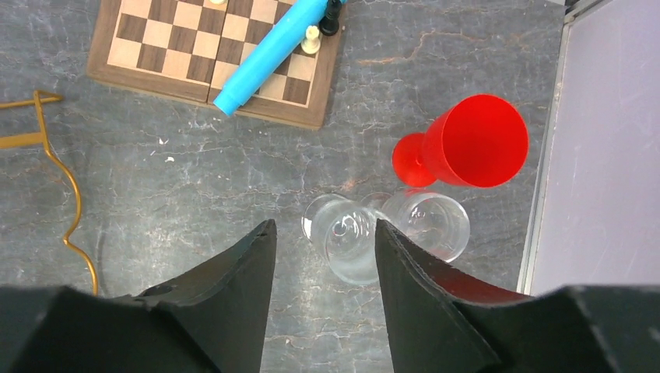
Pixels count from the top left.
Camera distance of point <655, 149>? Reply in plain English.
Answer:
Roughly 377 millimeters from the viewpoint.
How far away does point <373, 186> sit from the point where this was shot? Reply in plain English.
Answer:
About 456 millimeters from the camera.
How far from the camera would you say point <434, 337> is? Reply in plain English.
Answer:
I'd estimate 66 millimeters.
Straight-line distance, point <655, 149> to point <324, 206>? Reply in plain English.
Answer:
Roughly 386 millimeters.
Which is closer to where the photo was taken from, point <324, 206> or point <493, 333>? Reply in plain English.
Answer:
point <493, 333>
